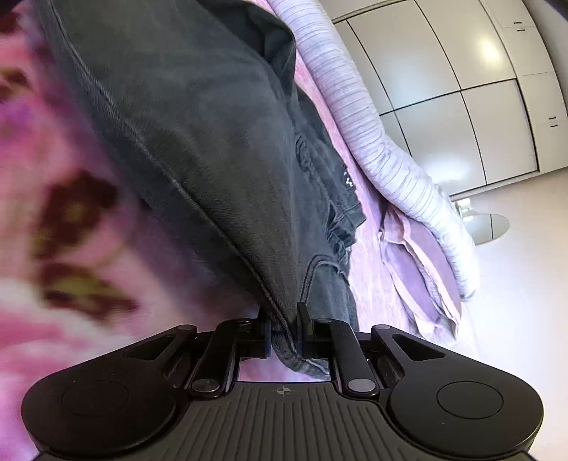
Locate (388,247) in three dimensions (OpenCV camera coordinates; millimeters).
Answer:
(293, 9, 680)

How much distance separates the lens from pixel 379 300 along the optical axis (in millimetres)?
593

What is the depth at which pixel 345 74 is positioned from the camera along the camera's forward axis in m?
0.602

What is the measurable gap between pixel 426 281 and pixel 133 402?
0.774 metres

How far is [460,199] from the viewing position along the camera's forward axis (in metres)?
1.654

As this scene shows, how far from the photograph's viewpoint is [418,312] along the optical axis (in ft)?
2.319

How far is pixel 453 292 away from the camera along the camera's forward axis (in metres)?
0.694

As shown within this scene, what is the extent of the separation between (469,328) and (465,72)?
66.99 inches

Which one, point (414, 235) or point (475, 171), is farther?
point (475, 171)

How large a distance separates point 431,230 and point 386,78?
1428mm

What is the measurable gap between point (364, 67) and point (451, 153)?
2.883ft

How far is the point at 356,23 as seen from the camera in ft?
4.412

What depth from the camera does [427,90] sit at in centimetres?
141.4

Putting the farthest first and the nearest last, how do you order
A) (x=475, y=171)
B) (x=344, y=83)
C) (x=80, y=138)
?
1. (x=475, y=171)
2. (x=344, y=83)
3. (x=80, y=138)

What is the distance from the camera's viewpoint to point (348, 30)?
54.86 inches

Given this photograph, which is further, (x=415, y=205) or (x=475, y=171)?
(x=475, y=171)

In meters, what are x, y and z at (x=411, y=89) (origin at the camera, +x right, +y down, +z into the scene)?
(0.916, -1.088, 1.463)

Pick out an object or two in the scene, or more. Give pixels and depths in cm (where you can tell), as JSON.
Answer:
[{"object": "lilac pillowcase", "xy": [422, 262], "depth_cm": 65.0}, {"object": "jeans", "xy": [199, 141]}]
